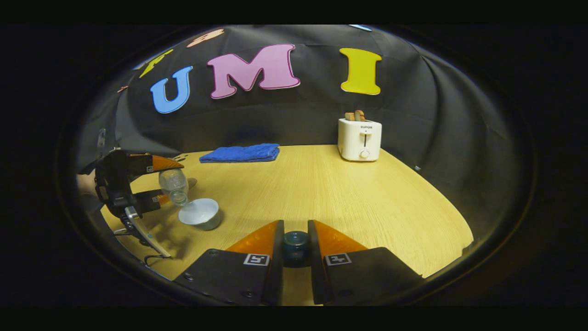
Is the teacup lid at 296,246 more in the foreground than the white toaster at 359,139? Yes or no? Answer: yes
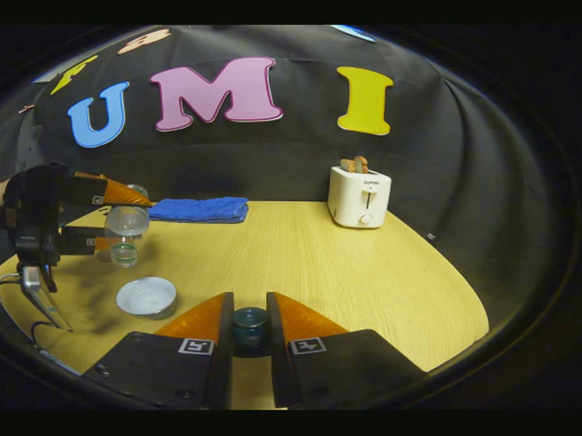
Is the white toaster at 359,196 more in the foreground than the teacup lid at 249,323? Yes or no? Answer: no
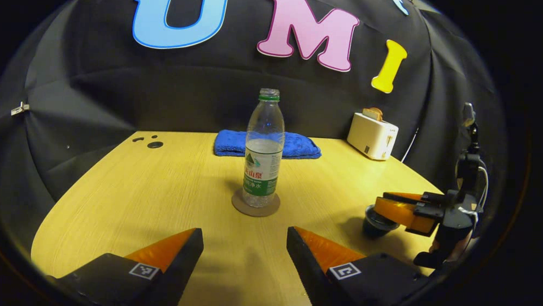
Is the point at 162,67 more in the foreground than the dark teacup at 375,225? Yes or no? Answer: no
